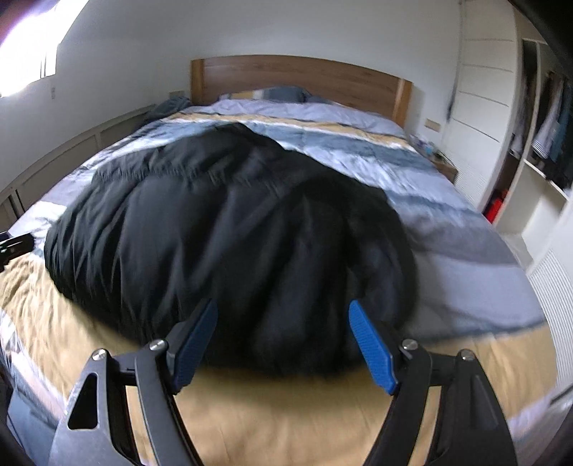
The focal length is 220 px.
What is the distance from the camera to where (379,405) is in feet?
0.609

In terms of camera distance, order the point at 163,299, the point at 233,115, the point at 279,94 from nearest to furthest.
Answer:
1. the point at 163,299
2. the point at 233,115
3. the point at 279,94

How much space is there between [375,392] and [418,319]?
135 millimetres

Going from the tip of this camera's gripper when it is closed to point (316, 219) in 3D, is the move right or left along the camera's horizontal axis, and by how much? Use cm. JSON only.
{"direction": "right", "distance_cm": 2.8}

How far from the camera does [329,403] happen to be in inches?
7.58

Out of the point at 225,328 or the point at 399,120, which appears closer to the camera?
the point at 225,328

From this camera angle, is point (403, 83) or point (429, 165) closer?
point (429, 165)

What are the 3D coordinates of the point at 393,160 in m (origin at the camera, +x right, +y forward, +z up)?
(0.504, 0.872, 0.379)

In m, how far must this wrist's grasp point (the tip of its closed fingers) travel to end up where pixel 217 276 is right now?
0.063

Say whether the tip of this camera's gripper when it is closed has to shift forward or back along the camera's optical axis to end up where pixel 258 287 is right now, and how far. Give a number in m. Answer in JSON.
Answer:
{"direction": "forward", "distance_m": 0.036}

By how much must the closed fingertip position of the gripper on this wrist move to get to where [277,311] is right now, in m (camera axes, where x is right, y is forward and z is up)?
(-0.007, 0.035, -0.017)

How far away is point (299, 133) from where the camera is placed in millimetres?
979

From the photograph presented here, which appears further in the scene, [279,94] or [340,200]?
[279,94]

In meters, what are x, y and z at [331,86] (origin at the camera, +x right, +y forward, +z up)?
(0.378, 1.420, 1.259)

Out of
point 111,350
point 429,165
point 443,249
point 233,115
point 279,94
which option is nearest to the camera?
point 111,350

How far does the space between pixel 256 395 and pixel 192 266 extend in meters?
0.156

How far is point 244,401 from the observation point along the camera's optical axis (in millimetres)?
189

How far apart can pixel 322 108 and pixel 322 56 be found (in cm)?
57.2

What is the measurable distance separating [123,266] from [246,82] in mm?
1871

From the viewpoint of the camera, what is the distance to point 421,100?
138.1 centimetres

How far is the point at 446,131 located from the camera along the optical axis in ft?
4.902

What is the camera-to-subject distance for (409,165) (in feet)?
2.847

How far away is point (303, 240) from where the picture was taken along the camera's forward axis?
0.608 feet

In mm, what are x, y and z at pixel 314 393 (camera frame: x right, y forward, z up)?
(34, 202, -168)

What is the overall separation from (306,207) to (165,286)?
0.144 metres

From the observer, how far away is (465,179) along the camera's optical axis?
1308 millimetres

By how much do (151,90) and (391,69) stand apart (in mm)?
2187
